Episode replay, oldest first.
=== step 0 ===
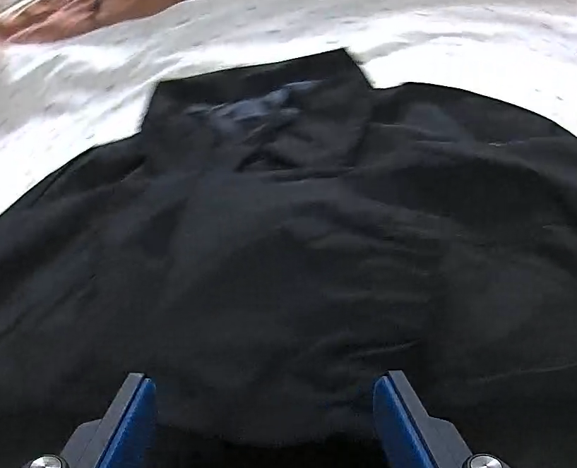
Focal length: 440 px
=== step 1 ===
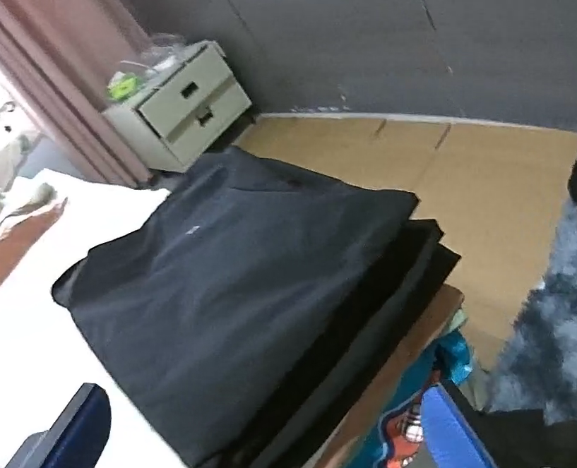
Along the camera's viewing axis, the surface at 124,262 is 43cm out.
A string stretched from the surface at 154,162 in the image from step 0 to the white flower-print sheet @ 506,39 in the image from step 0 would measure 37cm.
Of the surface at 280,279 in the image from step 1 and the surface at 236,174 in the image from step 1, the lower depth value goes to the surface at 280,279 in the image from step 1.
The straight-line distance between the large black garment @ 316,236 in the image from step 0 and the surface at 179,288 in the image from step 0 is 8cm.
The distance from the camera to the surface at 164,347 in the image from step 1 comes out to 32cm.
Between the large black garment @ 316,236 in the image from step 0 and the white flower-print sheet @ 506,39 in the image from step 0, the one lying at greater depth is the white flower-print sheet.
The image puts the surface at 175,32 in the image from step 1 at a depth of 166cm.
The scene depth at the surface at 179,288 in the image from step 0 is 23cm.
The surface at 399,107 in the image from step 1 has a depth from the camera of 129cm.
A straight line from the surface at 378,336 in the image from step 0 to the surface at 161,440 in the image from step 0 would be 12cm long.
